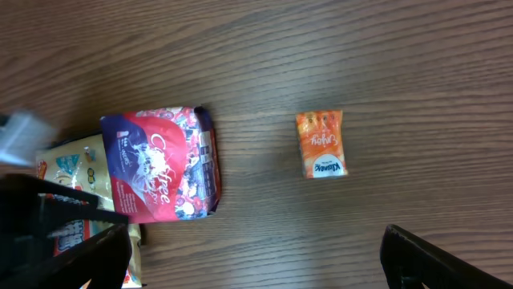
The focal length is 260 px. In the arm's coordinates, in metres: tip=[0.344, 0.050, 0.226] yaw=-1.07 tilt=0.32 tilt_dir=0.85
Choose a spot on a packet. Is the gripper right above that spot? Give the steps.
Packet: at (319, 124)
Where the gripper would land: (276, 147)
Gap right in the image: about 0.048 m
Gap up in the image: about 0.031 m
Image right, in the arm's axes = (cos(yaw), sin(yaw)) = (cos(-1.07), sin(-1.07)) = (0.480, -0.877)
Image up, in the arm's axes = (-sin(yaw), cos(yaw)) = (0.877, 0.480)
Move = gap right * image right + gap up * image up = 0.048 * (0.480, -0.877) + 0.031 * (0.877, 0.480) = (0.050, -0.027) m
Goal = tip + move = (0.344, 0.050) + (0.050, -0.027) = (0.394, 0.023) m
Distance to move = sqrt(0.050^2 + (-0.027)^2) = 0.057 m
Lined up (within 0.02 m)? 0.057 >= 0.02, so no
